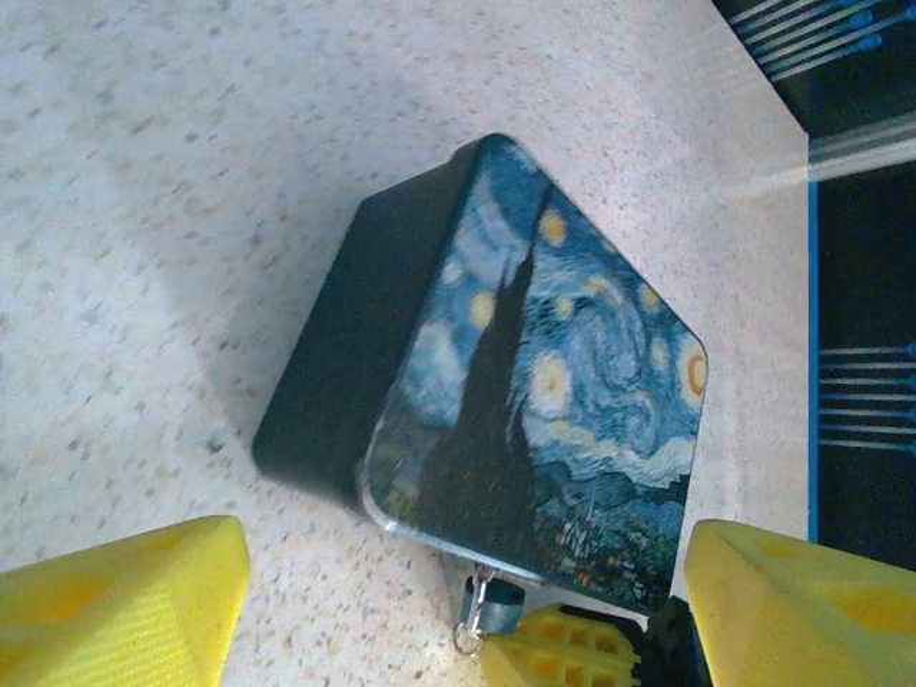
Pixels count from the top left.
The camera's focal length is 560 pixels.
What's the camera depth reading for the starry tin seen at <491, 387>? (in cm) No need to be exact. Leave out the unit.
17
